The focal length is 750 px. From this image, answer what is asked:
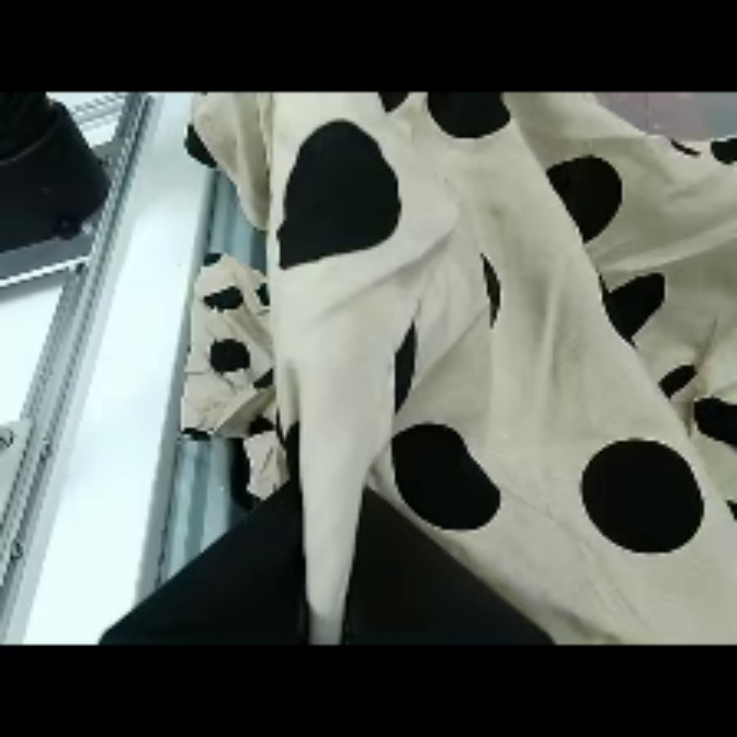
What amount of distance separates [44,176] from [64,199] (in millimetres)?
24

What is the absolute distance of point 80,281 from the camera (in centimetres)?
57.8

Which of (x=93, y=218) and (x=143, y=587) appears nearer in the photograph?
(x=143, y=587)

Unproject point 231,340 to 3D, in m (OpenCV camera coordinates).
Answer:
(-0.050, -0.039, 0.430)

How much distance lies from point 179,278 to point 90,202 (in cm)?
13.8

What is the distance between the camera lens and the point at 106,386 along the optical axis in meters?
0.494

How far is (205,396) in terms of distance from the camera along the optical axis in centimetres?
41.5

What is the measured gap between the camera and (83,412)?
19.05 inches

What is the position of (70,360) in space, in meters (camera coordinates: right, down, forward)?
(-0.169, -0.033, 0.513)

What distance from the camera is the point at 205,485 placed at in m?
0.420

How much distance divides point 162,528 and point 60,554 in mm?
59

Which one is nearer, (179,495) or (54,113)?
(179,495)

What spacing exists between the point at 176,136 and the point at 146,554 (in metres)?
0.442

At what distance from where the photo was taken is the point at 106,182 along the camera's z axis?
64.2cm

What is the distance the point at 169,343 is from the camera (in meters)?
0.502

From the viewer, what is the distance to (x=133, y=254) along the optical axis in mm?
586

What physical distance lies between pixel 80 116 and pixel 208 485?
21.21 inches

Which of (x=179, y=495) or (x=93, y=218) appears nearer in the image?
(x=179, y=495)

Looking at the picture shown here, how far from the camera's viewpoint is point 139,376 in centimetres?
49.0

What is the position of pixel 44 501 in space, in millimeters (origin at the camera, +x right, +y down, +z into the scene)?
(-162, 54, 443)

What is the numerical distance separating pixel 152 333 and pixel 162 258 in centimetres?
8.4
